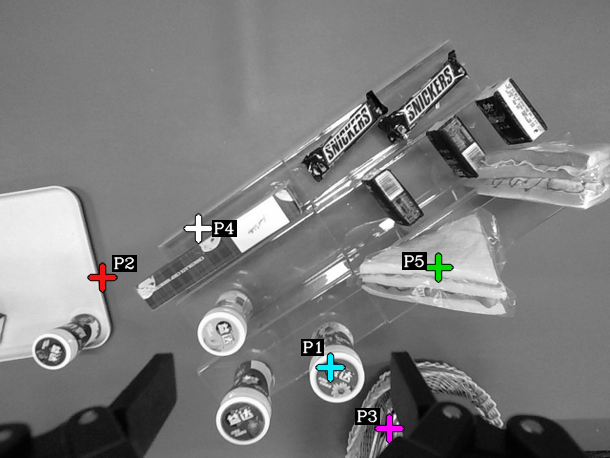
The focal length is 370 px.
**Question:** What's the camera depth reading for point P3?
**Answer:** From the lens, point P3 is about 54.2 cm away.

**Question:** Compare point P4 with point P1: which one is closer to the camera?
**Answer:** In this photo, of point P4 and point P1, the one closer to the camera is point P1.

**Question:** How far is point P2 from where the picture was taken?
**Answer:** The depth of point P2 is 59.0 cm.

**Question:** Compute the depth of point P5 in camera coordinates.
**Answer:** The z-distance from the camera to point P5 is 35.6 cm.

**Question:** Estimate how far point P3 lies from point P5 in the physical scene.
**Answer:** Point P5 and point P3 sit about 31.9 cm from each other.

